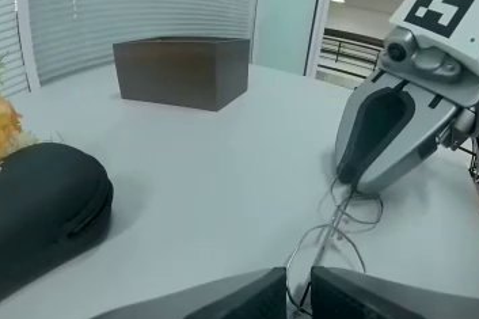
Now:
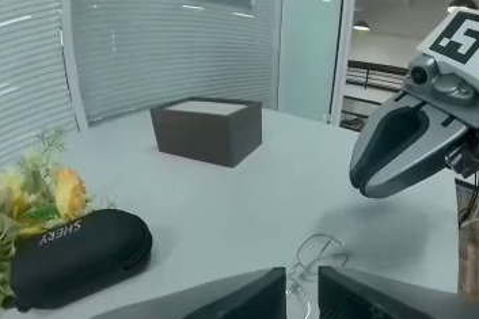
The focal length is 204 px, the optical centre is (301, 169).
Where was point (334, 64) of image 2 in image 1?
[310, 31]
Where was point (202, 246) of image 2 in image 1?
[188, 199]
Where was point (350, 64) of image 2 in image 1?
[326, 32]
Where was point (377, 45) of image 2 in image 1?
[352, 18]
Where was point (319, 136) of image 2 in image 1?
[304, 90]
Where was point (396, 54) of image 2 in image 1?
[371, 28]
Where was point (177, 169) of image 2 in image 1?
[145, 114]
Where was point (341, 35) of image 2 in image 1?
[319, 2]
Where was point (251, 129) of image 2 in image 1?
[238, 68]
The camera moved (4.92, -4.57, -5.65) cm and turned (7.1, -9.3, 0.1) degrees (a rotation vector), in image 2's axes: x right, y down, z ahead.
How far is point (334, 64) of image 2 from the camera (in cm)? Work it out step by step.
In image 1: (310, 31)
Lens distortion: too large to triangulate
Depth ≈ 214.1 cm
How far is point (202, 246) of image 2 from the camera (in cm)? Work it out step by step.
In image 1: (188, 199)
Lens distortion: too large to triangulate
Depth ≈ 21.4 cm
